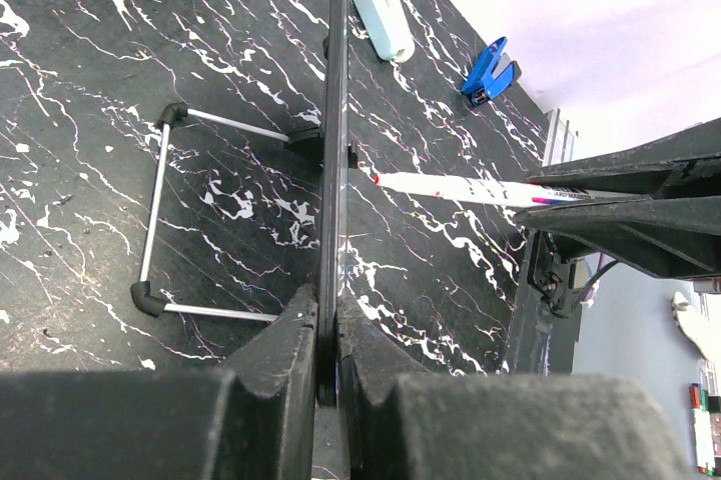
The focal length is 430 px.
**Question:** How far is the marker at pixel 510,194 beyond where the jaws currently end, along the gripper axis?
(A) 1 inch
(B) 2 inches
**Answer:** B

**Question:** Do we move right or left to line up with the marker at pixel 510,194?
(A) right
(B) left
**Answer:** A

